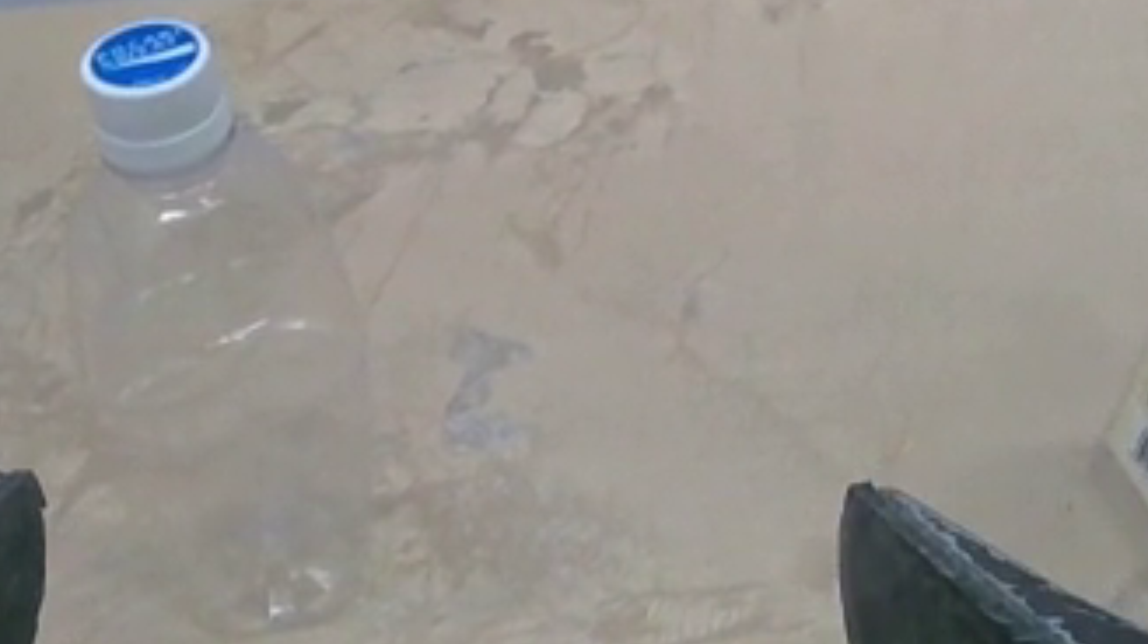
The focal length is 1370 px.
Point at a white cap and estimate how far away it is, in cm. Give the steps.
Position in the image: (155, 82)
Opposite edges: (134, 27), (181, 170)
Apparent size = √((181 − 134)² + (170 − 27)²) = 151 px
True size ≈ 3.4 cm
Distance = focal length × true size / apparent size = 1370 × 3.4 / 151 = 30.8 cm
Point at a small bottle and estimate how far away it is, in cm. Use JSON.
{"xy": [208, 526], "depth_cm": 46.4}
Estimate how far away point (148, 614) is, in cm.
44.3
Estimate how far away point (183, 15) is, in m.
0.666
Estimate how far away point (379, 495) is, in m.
0.474
